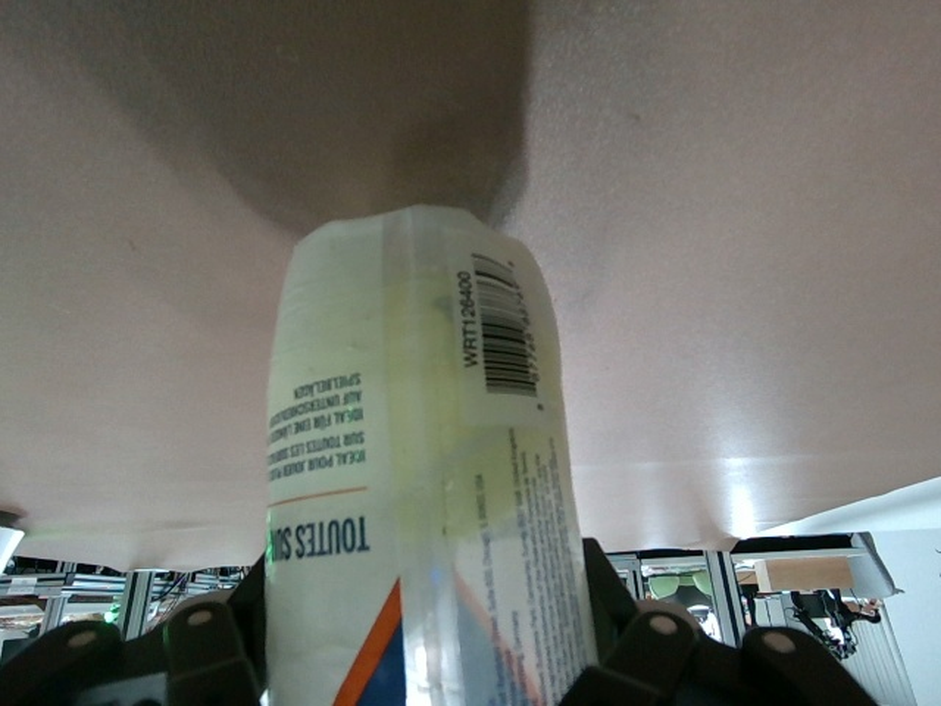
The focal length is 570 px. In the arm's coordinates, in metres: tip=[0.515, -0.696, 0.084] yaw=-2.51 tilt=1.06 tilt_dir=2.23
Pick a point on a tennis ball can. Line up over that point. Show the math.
Tennis ball can: at (418, 487)
Spot straight below the gripper: (431, 296)
Gap right in the picture ≈ 0.000 m
Gap up in the picture ≈ 0.067 m (as if seen from straight overhead; perspective puts the point's pixel below the landing spot)
Picture right, in the arm's axes = (cos(yaw), sin(yaw)) = (cos(-2.51), sin(-2.51)) = (-0.807, -0.590)
Picture up, in the arm's axes = (-sin(yaw), cos(yaw)) = (0.590, -0.807)
Move = gap right × picture right + gap up × picture up = 0.000 × (-0.807, -0.590) + 0.067 × (0.590, -0.807) = (0.040, -0.054) m
Target = tip + move = (0.515, -0.696) + (0.040, -0.054) = (0.555, -0.750) m
Distance to move = √(0.040² + (-0.054)²) = 0.067 m
Already lined up (within 0.02 m)? 0.067 ≥ 0.02, so no
